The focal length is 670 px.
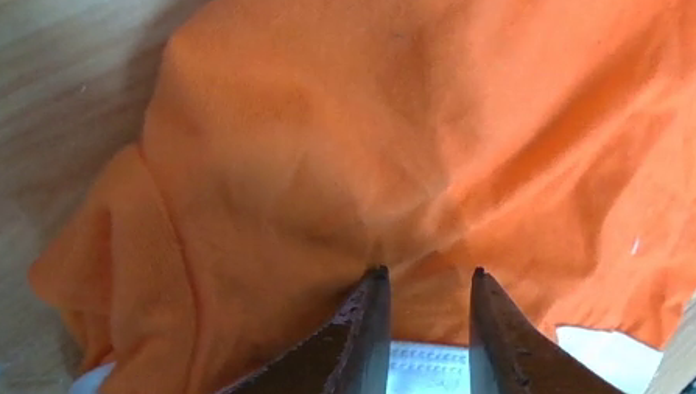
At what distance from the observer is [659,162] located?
0.179 metres

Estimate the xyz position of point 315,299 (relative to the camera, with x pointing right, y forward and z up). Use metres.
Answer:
(-0.006, 0.135, -0.020)

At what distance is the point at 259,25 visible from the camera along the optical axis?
0.107 meters

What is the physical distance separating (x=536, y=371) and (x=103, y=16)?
7.8 centimetres

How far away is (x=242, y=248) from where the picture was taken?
0.121m

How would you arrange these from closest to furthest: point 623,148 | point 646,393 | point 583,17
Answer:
point 583,17, point 623,148, point 646,393

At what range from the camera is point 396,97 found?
12.5 cm

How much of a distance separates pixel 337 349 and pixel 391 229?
43 mm

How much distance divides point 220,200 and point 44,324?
3.5cm

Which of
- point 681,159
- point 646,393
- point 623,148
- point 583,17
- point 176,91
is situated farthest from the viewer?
point 646,393

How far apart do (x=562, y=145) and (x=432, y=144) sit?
0.037 m

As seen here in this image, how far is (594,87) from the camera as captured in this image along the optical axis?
0.493 ft

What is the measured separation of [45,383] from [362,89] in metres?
0.075

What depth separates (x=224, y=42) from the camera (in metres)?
0.106

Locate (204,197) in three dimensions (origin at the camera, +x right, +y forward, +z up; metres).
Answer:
(-0.023, 0.115, 0.000)

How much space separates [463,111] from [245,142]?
0.044m

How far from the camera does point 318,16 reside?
0.365 ft

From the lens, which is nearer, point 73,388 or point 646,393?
point 73,388

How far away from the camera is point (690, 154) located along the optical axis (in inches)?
7.46

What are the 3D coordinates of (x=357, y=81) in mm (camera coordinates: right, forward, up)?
(2, 119, 20)

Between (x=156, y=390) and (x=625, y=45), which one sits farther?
(x=625, y=45)

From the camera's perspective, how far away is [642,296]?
0.212m

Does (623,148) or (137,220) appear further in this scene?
(623,148)
